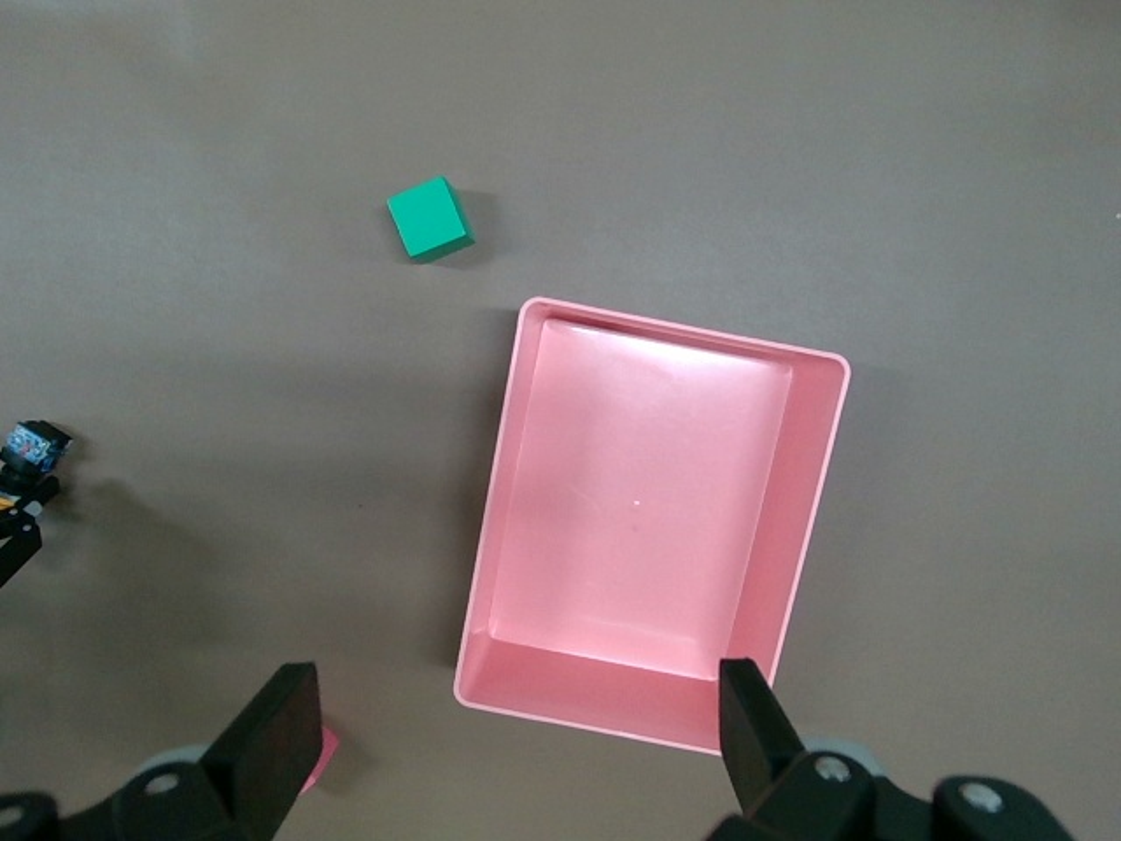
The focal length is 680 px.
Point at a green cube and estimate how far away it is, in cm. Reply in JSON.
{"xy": [433, 228], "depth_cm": 53.0}
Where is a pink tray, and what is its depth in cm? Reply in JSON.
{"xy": [662, 454], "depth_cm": 59.4}
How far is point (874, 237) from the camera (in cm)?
56.2
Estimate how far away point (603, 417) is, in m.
0.592
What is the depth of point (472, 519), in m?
0.610
